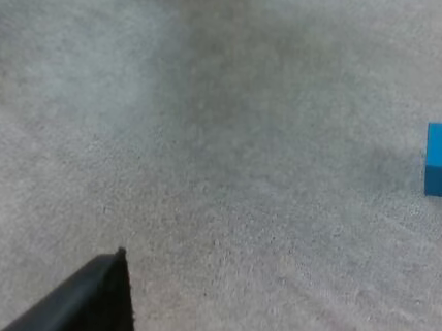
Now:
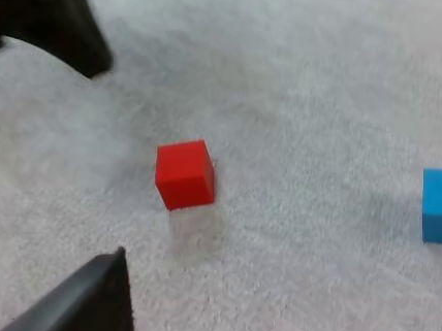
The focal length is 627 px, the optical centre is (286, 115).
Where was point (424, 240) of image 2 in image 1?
[426, 193]
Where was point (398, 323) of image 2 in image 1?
[397, 269]
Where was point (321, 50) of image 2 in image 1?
[328, 5]
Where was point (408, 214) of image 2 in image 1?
[410, 168]
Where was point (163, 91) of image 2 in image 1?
[170, 42]
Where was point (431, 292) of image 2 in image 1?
[430, 241]
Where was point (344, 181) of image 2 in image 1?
[348, 135]
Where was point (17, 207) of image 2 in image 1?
[25, 151]
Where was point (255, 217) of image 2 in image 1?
[260, 166]
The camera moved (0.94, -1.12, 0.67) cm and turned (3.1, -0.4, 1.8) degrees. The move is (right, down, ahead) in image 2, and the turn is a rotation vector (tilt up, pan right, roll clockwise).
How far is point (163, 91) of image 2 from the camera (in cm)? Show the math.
Match in image 1: (170, 42)
Lens distortion: small
With the camera's turn undone = (170, 42) rotated by (-3.1, 0.4, -1.8) degrees = (173, 80)
Disparity in y = 80 - 91 = -11 px
Pixels from centre = 80 - 115 = -35 px
Depth = (focal length · move down - pixels from centre · move ahead) / disparity = (627 · (-1.12) - (-35) · 0.67) / (-11) = (-702.24 - (-23.45)) / (-11) = -678.79 / (-11) = 61.7 cm
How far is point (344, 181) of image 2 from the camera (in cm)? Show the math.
Match in image 1: (348, 135)
Lens distortion: small
With the camera's turn undone = (348, 135) rotated by (-3.1, 0.4, -1.8) degrees = (354, 167)
Disparity in y = 167 - 181 = -14 px
Pixels from centre = 167 - 115 = 52 px
Depth = (focal length · move down - pixels from centre · move ahead) / disparity = (627 · (-1.12) - 52 · 0.67) / (-14) = (-702.24 - 34.84) / (-14) = -737.08 / (-14) = 52.6 cm
